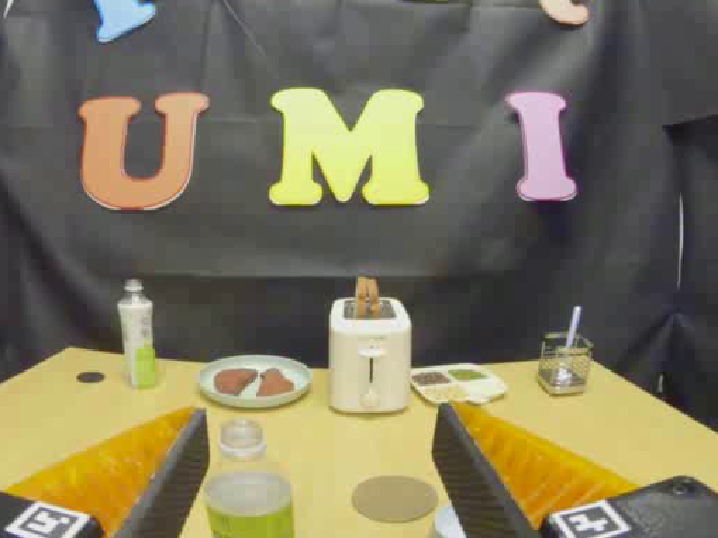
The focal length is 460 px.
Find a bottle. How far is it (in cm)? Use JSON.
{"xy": [247, 488], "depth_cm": 22.2}
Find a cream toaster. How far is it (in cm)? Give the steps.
Location: (372, 340)
Opposite edges: (330, 354), (410, 354)
Size in pixels = 410 − 330 = 80 px
Actual size ≈ 11.6 cm
Depth = focal length × actual size ÷ size in pixels = 460 × 11.6 ÷ 80 = 66.7 cm
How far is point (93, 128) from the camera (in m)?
0.928
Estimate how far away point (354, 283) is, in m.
0.936
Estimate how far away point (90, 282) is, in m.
0.896
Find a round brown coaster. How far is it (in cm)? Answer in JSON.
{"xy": [390, 497], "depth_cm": 39.6}
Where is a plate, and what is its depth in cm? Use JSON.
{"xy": [259, 364], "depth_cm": 82.1}
